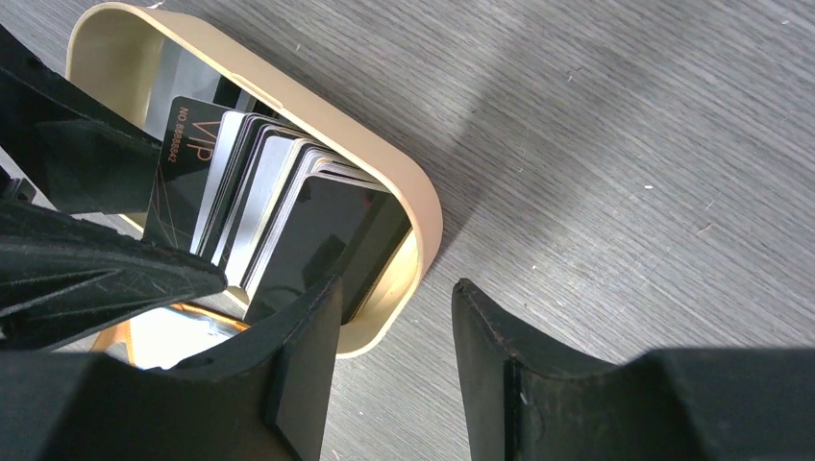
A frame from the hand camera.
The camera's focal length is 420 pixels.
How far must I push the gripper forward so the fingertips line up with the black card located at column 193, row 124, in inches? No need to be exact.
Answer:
Approximately 2 in.
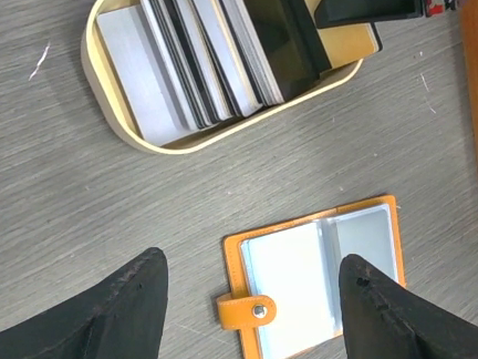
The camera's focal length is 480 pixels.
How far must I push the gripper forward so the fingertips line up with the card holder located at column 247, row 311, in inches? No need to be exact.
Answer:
Approximately 3 in.
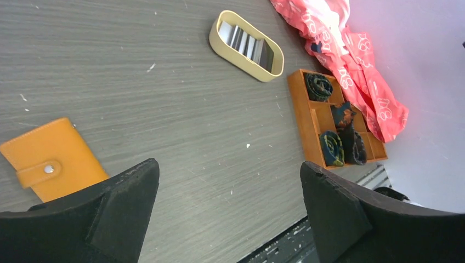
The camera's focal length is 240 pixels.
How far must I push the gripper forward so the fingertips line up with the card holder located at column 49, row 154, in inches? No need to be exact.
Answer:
Approximately 3 in.
